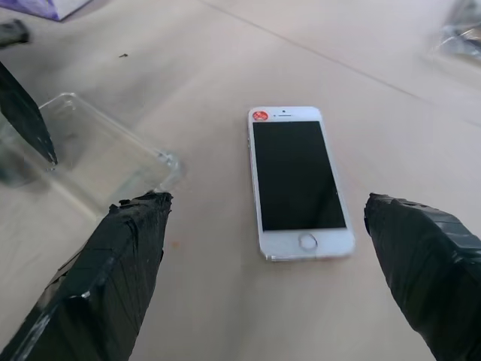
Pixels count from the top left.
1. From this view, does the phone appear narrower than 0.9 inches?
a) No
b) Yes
a) No
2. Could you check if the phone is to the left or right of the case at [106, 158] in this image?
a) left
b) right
b) right
